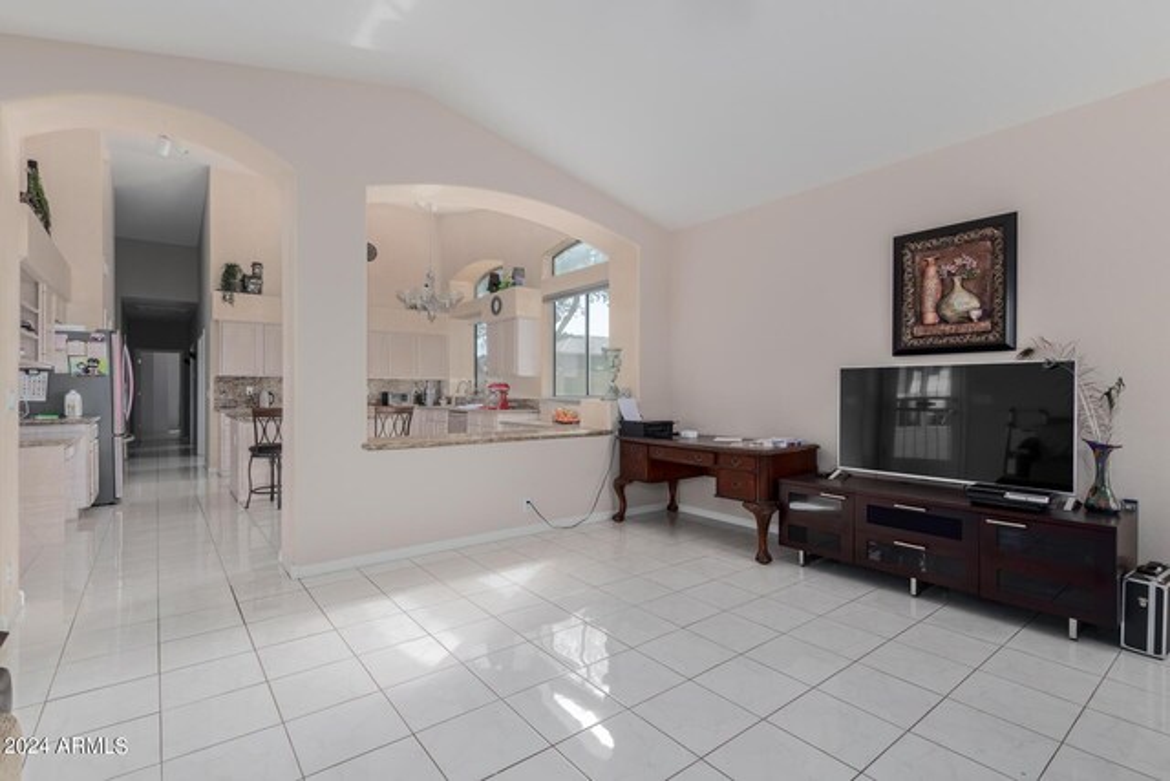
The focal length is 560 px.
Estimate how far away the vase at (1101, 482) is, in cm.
267.2
